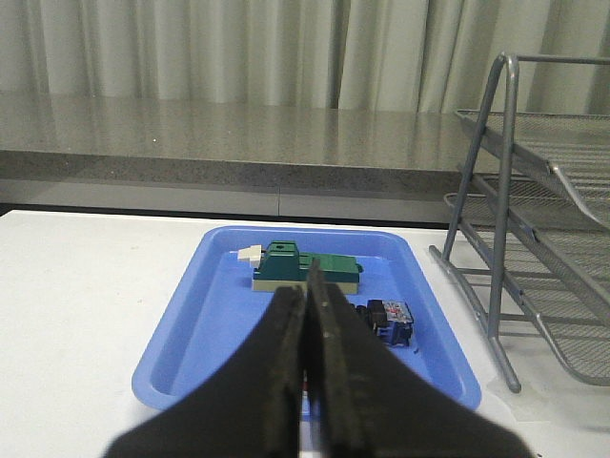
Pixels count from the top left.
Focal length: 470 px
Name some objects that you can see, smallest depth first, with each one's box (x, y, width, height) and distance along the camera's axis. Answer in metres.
black mechanical part: [304, 268, 228, 190], 0.067 m
black mechanical part: [106, 287, 199, 171], 0.067 m
blue tray: [132, 226, 348, 183], 0.497 m
green mechanical part: [253, 240, 110, 54], 0.522 m

